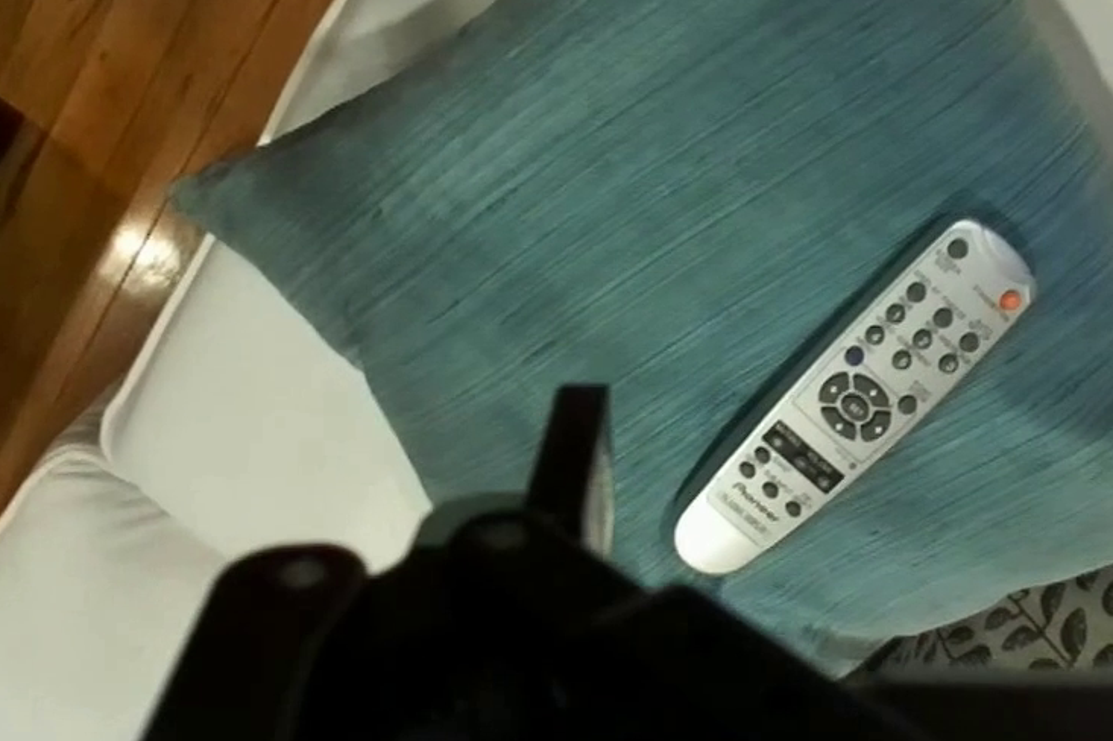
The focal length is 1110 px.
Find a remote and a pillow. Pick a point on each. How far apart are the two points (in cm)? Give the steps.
Remote: pixel (940, 312), depth ≈ 40.6 cm
Pillow: pixel (603, 205), depth ≈ 41.0 cm
Difference in the image plane ≈ 12.9 cm
Depth difference = 41.0 − 40.6 = 0.4 cm
Total distance = √(difference in the image plane² + depth difference²) = √(12.9² + 0.4²) = 12.9 cm
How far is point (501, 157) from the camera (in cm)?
41.4
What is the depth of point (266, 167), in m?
0.47
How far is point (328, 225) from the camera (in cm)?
45.2
